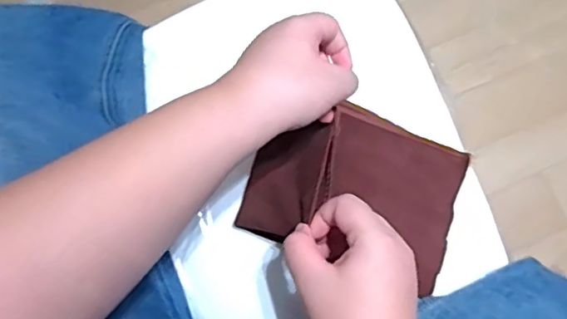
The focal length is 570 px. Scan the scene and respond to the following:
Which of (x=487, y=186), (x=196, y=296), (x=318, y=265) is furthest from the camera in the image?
(x=487, y=186)

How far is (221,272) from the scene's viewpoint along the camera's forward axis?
1.723 ft

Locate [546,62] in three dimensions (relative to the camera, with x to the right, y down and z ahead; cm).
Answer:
(50.4, -18.6, 108.9)

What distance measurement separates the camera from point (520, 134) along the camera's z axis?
1.064 meters

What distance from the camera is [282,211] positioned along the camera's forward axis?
0.479 metres

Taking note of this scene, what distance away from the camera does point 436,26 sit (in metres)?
1.105

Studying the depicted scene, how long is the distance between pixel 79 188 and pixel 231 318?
0.247 m

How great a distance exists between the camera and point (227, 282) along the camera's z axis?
20.68 inches

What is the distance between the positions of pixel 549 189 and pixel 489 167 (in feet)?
0.364

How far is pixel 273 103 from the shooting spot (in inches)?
14.91

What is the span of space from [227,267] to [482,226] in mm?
246

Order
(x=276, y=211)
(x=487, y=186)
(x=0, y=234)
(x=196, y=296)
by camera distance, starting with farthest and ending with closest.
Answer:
(x=487, y=186), (x=196, y=296), (x=276, y=211), (x=0, y=234)

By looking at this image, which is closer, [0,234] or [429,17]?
[0,234]

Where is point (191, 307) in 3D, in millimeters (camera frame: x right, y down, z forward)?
(-86, 139, 531)

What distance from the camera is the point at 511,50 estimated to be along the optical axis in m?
1.101

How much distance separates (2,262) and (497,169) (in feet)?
3.058

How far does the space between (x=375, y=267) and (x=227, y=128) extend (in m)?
0.136

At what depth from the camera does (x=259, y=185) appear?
0.511 metres

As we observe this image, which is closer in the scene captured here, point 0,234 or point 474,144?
point 0,234

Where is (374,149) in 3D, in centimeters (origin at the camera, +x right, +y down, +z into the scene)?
(8.6, -0.9, 53.6)

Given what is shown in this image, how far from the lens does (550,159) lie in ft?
3.425

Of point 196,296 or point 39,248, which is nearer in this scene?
point 39,248

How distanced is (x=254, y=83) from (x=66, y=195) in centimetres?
14.0
